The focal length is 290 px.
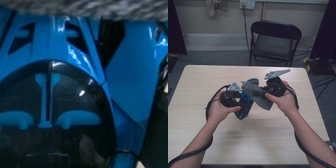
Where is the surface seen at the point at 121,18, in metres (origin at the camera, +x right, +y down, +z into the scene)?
(0.009, -0.016, 0.075)

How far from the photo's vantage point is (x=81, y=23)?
0.244ft

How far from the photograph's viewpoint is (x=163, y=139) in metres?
0.081

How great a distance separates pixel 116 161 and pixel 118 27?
0.038 m

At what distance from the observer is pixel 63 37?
0.073 m

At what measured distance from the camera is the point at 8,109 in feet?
0.244

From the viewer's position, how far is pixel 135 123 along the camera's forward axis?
0.275 ft

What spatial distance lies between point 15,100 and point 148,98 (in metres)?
0.035

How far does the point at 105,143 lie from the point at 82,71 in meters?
0.021

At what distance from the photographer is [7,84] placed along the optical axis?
0.236 ft

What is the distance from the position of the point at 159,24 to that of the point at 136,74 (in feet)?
0.043

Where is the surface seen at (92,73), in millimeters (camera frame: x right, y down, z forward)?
(2, -3, 76)

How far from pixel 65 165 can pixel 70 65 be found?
0.028 metres

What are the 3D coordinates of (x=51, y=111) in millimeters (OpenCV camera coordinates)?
(-9, 7, 76)

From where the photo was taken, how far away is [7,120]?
2.96 inches

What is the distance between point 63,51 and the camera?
7.3 cm

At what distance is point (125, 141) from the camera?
0.086 metres

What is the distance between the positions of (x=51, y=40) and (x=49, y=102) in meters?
0.016
